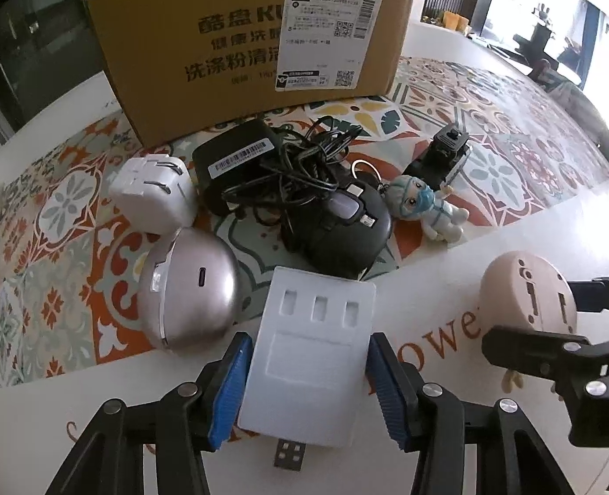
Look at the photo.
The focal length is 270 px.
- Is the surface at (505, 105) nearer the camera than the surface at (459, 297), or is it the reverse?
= surface at (459, 297)
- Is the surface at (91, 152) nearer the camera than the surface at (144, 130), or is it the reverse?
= surface at (144, 130)
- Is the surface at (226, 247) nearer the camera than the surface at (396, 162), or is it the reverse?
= surface at (226, 247)
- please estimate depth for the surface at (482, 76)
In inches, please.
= 12.7
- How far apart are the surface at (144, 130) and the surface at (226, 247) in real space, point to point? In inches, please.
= 5.4
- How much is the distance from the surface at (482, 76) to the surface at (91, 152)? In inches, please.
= 22.5
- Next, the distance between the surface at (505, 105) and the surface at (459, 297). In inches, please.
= 13.5
